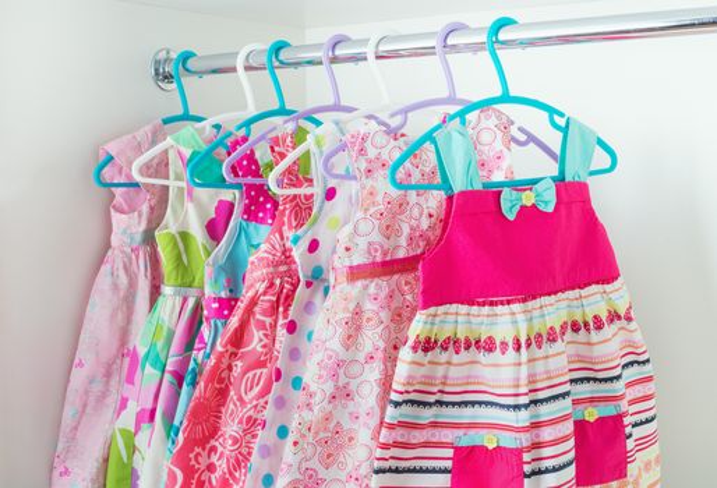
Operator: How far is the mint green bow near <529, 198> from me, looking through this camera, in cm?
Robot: approximately 171.5 cm
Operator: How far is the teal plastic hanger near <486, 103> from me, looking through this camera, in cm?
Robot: approximately 171.7 cm
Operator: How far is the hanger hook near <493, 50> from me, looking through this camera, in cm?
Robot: approximately 174.6 cm
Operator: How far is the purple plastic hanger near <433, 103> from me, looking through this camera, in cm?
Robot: approximately 183.9 cm
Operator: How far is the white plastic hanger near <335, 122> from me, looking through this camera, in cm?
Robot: approximately 182.6 cm
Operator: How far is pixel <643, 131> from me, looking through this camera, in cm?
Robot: approximately 208.4 cm
